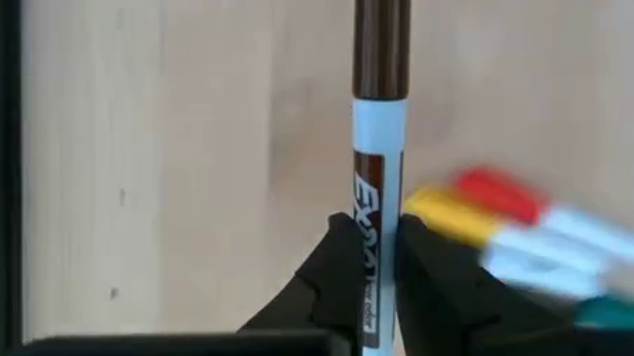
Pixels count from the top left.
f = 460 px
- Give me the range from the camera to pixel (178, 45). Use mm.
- Approximately 195 mm.
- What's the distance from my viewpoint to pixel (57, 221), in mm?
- Looks like 208 mm.
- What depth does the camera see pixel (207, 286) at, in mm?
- Close to 204 mm.
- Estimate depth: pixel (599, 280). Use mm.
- Maybe 185 mm.
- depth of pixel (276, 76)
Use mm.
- Its depth is about 193 mm.
